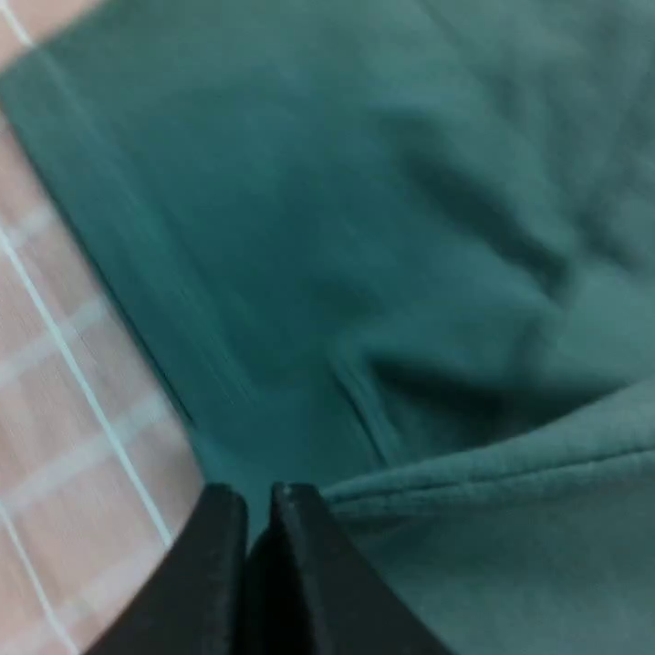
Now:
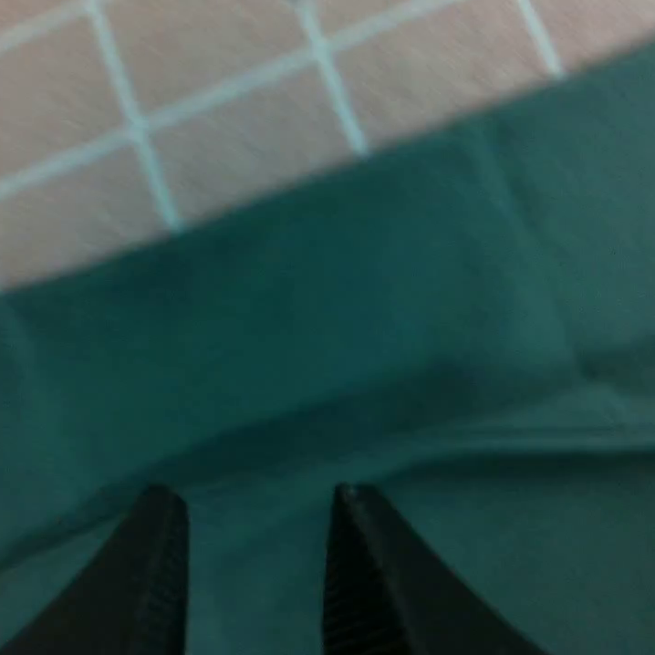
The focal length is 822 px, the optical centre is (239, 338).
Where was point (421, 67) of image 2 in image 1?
out of view
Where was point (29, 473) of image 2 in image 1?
[74, 147]
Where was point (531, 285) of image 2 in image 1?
out of view
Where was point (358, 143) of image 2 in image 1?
out of view
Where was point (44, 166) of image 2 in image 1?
out of view
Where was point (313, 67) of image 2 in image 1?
out of view
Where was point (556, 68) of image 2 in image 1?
out of view
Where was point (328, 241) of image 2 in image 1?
out of view
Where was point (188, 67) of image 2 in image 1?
out of view
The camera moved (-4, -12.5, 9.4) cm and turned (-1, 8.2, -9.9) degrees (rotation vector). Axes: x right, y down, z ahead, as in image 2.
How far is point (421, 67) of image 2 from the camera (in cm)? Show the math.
In image 1: out of view, so can't triangulate
Depth: about 21.0 cm
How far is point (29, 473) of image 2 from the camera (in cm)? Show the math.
In image 1: (74, 147)
Lens distortion: small
Corrected for the turn = (74, 147) rotated by (1, -8.2, 9.9) degrees = (-15, 87)
Parallax in y = 87 - 473 = -386 px
Pixels from centre = 87 - 338 = -251 px
Depth = (focal length * move down - pixels from centre * move ahead) / parallax = (822 * (-12.5) - (-251) * 9.4) / (-386) = (-10275 - (-2359.4)) / (-386) = -7915.6 / (-386) = 20.5 cm
